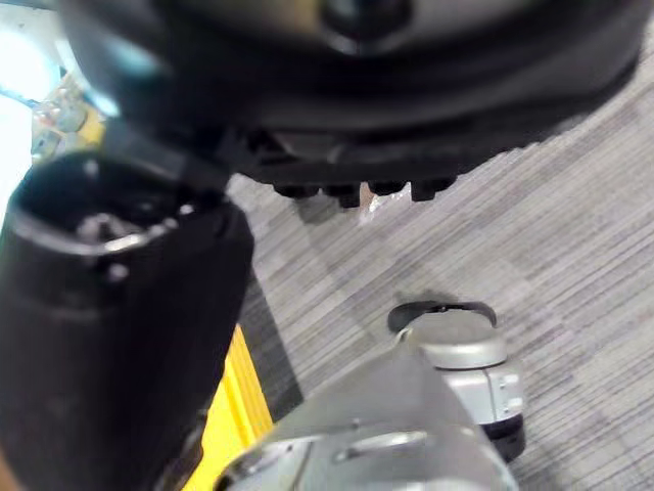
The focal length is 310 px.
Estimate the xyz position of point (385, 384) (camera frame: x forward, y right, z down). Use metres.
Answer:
(0.175, 0.029, 0.075)

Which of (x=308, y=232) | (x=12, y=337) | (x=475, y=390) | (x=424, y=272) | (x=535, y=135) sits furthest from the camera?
(x=308, y=232)

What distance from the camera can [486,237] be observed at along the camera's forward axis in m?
0.579

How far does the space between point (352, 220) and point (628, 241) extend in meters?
0.485

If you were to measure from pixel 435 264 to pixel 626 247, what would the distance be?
0.299 meters

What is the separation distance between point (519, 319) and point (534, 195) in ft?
0.742

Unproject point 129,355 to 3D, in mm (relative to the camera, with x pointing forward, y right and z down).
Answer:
(42, -28, 14)

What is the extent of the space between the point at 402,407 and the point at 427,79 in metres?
0.140

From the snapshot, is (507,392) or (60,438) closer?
(60,438)

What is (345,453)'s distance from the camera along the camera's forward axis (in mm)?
121

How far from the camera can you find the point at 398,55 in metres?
0.045

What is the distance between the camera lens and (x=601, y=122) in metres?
0.549

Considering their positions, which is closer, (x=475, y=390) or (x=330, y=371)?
(x=475, y=390)

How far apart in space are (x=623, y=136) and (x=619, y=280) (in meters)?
0.254

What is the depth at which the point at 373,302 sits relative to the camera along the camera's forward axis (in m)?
0.636

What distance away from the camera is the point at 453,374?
0.228 metres

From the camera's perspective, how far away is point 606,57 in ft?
0.160

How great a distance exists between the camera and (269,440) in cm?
14.3

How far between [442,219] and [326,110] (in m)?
0.608

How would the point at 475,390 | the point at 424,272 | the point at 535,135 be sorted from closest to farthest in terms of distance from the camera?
1. the point at 535,135
2. the point at 475,390
3. the point at 424,272

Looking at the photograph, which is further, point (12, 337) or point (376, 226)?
point (376, 226)

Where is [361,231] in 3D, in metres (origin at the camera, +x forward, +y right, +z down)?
(0.680, 0.061, -0.044)

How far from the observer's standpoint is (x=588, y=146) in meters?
0.549
